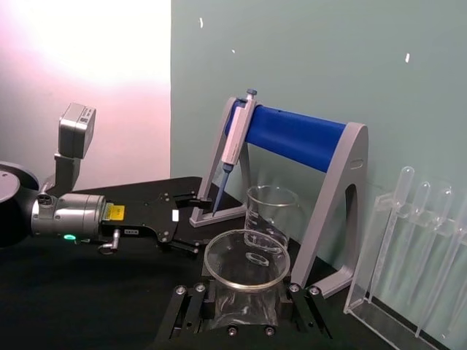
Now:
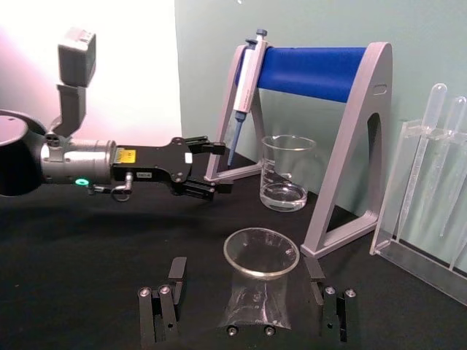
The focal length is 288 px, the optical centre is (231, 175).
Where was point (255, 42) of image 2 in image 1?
[245, 101]
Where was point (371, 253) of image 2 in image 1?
[345, 312]
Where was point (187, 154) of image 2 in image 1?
[174, 212]
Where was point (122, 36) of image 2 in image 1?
[119, 69]
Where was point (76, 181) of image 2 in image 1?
[64, 237]
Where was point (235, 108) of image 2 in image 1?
[223, 158]
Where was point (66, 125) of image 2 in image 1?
[59, 187]
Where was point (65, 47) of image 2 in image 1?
[66, 127]
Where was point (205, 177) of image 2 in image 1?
[190, 219]
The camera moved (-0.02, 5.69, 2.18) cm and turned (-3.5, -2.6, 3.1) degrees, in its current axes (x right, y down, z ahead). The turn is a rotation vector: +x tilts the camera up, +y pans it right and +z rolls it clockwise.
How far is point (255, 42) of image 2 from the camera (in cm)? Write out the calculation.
In image 1: (245, 101)
Lens distortion: small
Without the rotation = (245, 101) rotated by (3.5, 2.6, -3.1) degrees = (254, 81)
Shift in y = 81 - 42 = 39 px
Pixels from centre = 81 - 175 = -94 px
Depth = (focal length * move down - pixels from centre * move ahead) / shift = (288 * 5.69 - (-94) * 2.18) / 39 = (1638.72 - (-204.92)) / 39 = 1843.64 / 39 = 47.3 cm
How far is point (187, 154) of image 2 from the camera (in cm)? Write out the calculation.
In image 1: (174, 212)
Lens distortion: small
Without the rotation = (174, 212) rotated by (3.5, 2.6, -3.1) degrees = (189, 197)
Shift in y = 197 - 154 = 43 px
Pixels from centre = 197 - 175 = 22 px
Depth = (focal length * move down - pixels from centre * move ahead) / shift = (288 * 5.69 - 22 * 2.18) / 43 = (1638.72 - 47.96) / 43 = 1590.76 / 43 = 37.0 cm
